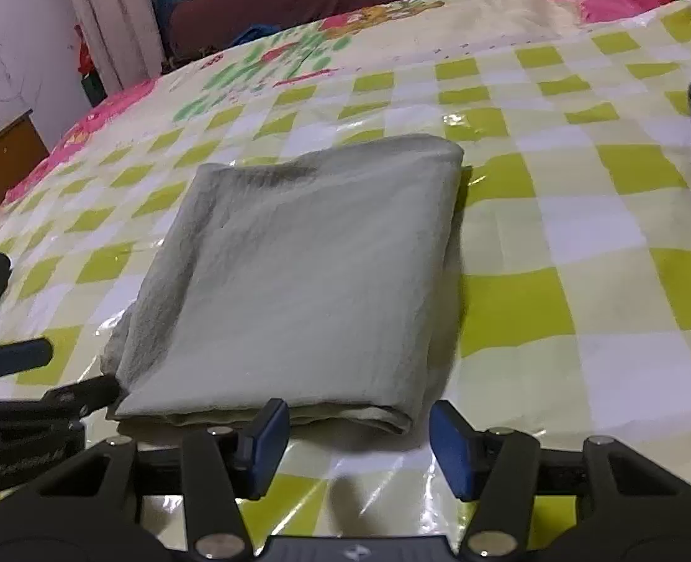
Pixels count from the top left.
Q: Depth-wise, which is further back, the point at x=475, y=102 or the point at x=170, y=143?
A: point at x=170, y=143
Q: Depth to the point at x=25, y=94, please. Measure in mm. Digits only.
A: 1828
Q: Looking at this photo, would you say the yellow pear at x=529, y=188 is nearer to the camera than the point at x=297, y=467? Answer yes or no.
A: not in the image
